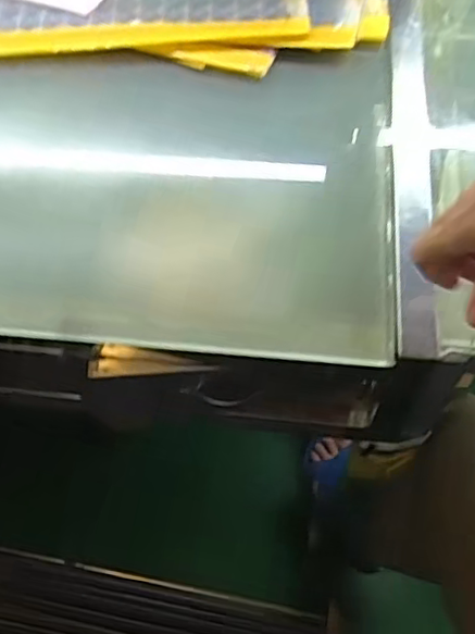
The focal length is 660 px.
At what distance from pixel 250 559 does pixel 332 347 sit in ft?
2.14

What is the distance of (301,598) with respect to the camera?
1.03 meters

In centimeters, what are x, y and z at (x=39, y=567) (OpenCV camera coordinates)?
(-27.2, 34.5, 85.6)

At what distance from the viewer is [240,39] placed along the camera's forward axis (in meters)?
0.71

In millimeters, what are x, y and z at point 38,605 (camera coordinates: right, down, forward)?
(-255, 370, 794)

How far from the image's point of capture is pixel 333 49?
711 millimetres

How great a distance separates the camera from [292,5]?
29.30 inches

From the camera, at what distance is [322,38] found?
707mm

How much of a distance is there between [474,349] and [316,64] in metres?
0.38

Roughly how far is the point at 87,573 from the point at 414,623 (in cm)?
51.4

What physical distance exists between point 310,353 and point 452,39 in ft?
1.37

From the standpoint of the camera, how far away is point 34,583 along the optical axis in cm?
81.5

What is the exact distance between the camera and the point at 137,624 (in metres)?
0.79

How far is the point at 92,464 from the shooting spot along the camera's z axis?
1.02m

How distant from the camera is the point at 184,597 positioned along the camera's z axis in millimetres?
842

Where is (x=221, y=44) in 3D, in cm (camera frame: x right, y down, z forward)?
(-2.0, -27.4, 70.3)
